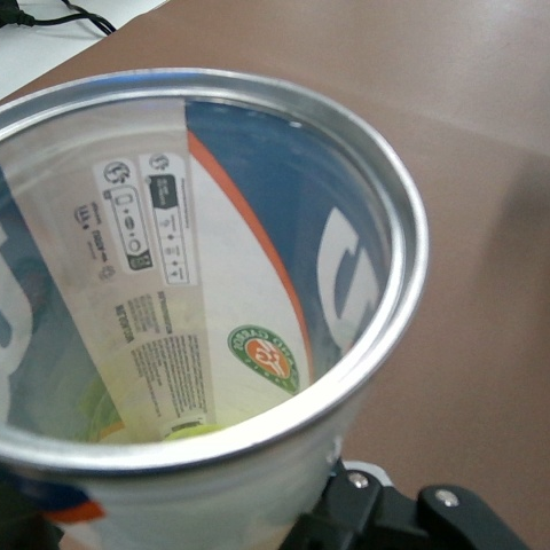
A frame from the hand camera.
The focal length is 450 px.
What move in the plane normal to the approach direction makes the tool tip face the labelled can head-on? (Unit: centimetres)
left: 2.3 centimeters, up: 5.9 centimeters
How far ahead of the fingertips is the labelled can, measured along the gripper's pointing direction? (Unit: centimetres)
1.0 centimeters
